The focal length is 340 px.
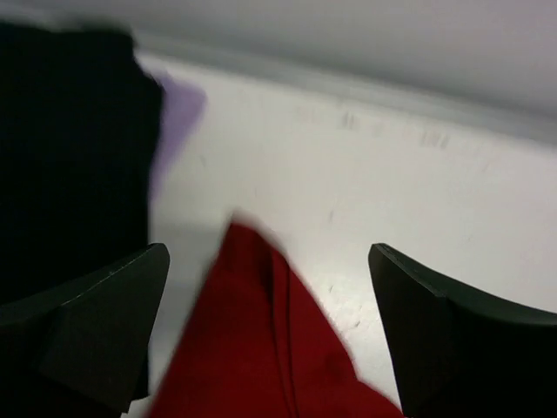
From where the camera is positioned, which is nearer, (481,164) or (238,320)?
(238,320)

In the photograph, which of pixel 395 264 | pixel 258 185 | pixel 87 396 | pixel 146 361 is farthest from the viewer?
pixel 258 185

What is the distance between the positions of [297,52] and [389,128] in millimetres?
102

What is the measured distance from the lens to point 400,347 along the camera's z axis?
4.43 inches

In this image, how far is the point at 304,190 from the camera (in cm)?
27.1

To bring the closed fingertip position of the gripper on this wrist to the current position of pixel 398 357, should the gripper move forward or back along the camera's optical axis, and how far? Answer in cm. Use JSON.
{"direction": "back", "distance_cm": 3.4}

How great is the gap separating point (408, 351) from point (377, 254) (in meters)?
0.042

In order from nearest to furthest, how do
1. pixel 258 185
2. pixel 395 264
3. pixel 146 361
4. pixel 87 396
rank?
pixel 87 396, pixel 395 264, pixel 146 361, pixel 258 185

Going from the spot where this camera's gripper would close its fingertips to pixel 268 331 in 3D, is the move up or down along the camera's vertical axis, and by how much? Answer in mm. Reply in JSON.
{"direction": "down", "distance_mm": 69}

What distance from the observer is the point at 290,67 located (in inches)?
11.85

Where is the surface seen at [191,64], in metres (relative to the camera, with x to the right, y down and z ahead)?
(-0.074, -0.123, 0.279)

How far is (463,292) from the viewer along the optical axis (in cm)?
8.9

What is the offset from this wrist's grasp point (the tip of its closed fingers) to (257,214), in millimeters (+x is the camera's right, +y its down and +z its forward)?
(-12, -16, 112)

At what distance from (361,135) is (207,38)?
0.154 meters

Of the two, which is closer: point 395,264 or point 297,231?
point 395,264

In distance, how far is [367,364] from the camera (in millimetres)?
255

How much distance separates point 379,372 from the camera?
255 mm

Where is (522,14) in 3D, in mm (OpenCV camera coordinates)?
(164, -135, 229)

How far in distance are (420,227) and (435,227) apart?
0.045ft

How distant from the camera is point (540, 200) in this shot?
30.5 centimetres

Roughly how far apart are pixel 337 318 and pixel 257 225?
0.093 m

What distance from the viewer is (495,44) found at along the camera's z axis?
0.255m

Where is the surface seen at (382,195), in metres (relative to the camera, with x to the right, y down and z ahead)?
(0.084, -0.015, 0.281)

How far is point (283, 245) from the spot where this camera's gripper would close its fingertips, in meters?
0.112

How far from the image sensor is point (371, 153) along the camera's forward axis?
28.7cm

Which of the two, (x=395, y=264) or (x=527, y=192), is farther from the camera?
(x=527, y=192)

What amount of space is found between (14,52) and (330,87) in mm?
233
